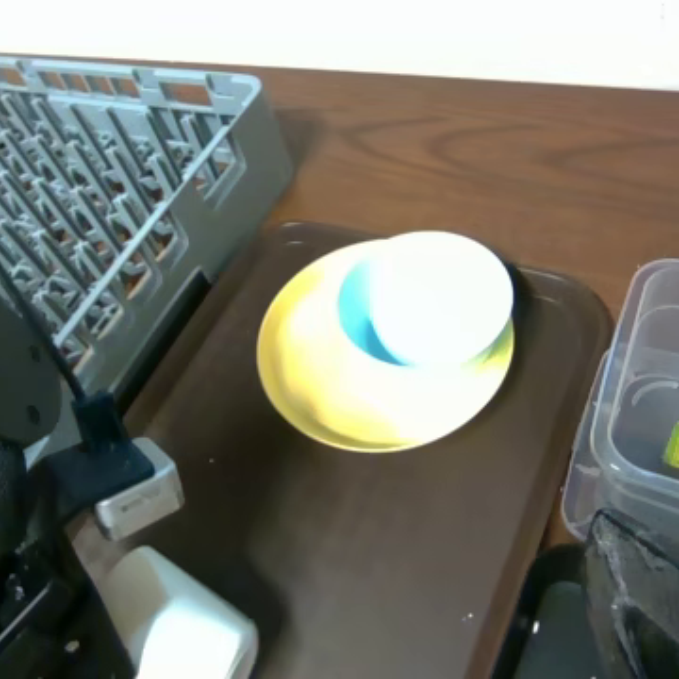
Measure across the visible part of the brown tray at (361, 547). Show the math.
Real span ≈ 30.4 cm
Edges: (145, 387), (546, 523)
Span in pixels = √((546 - 145)² + (523 - 387)²) = 423 px
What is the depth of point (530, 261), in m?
0.473
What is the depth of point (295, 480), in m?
0.421
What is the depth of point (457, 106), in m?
0.598
